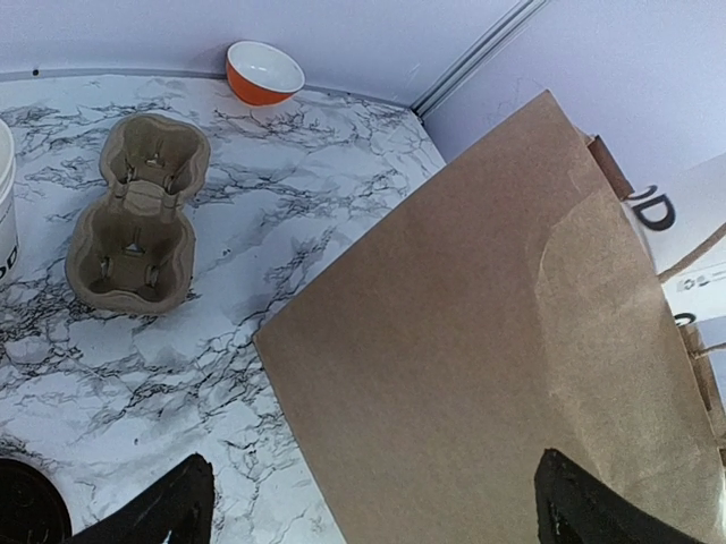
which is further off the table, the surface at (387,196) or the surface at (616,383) The surface at (616,383) is higher.
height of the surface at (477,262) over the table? It's 24.0 centimetres up.
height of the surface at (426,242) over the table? It's 21.9 centimetres up.
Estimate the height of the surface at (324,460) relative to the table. Its height is 3.3 centimetres.
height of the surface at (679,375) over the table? Its height is 30.1 centimetres.
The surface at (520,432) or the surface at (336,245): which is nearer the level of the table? The surface at (336,245) is lower.
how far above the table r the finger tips The tips are 23.9 centimetres up.
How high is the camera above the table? The camera is at 32.7 centimetres.
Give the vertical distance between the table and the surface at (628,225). It's 30.7 centimetres up.
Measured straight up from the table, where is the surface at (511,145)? It's 28.2 centimetres up.
